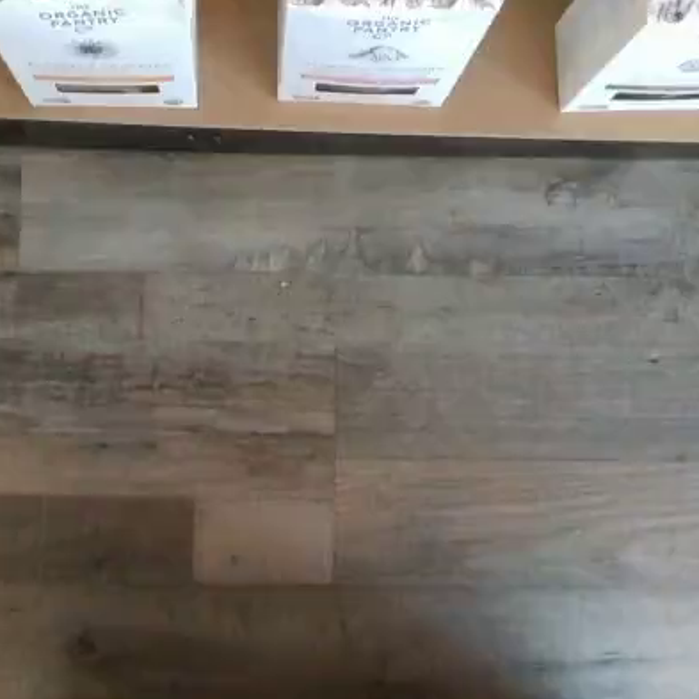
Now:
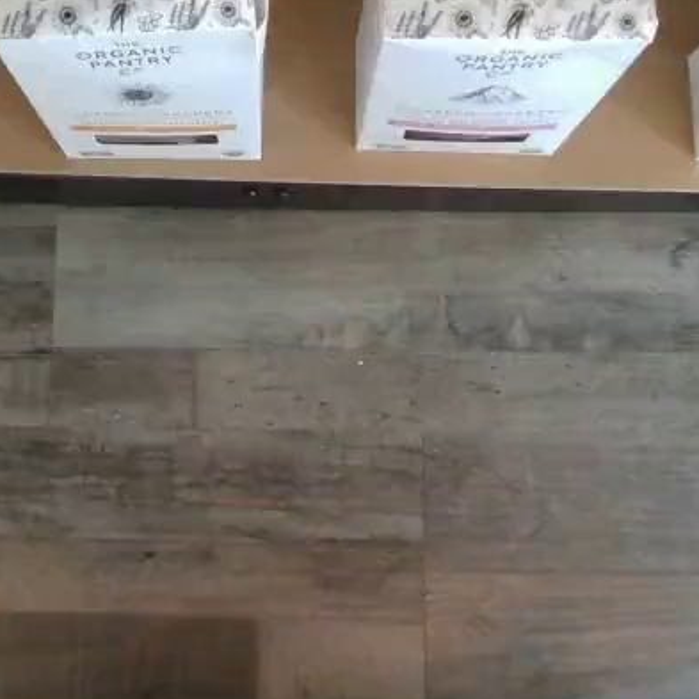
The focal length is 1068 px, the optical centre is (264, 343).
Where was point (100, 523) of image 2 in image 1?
[60, 420]
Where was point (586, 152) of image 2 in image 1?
[468, 103]
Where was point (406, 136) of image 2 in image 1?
[317, 88]
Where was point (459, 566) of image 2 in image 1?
[364, 454]
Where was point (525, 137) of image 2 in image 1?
[415, 91]
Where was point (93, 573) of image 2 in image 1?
[54, 461]
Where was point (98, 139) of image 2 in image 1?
[58, 88]
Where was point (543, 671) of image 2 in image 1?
[432, 539]
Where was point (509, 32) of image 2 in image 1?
[387, 2]
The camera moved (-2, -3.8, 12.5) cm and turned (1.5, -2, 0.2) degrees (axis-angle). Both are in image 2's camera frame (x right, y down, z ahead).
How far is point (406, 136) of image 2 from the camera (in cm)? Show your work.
In image 1: (317, 88)
Lens distortion: small
Corrected for the turn = (317, 88) rotated by (-1.5, 2, -0.2) degrees = (353, 117)
Shift in x = 353 - 406 = -53 px
Pixels from centre = 353 - 264 = 89 px
Depth = (focal length * move right - pixels from centre * move ahead) / shift = (1068 * (-2) - 89 * 12.5) / (-53) = (-2136 - 1112.5) / (-53) = -3248.5 / (-53) = 61.3 cm
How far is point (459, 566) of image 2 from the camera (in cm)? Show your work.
In image 1: (364, 454)
Lens distortion: small
Corrected for the turn = (364, 454) rotated by (-1.5, 2, -0.2) degrees = (403, 482)
Shift in y = 482 - 566 = -84 px
Pixels from centre = 482 - 343 = 139 px
Depth = (focal length * move down - pixels from centre * move ahead) / shift = (1068 * (-3.8) - 139 * 12.5) / (-84) = (-4058.4 - 1737.5) / (-84) = -5795.9 / (-84) = 69.0 cm
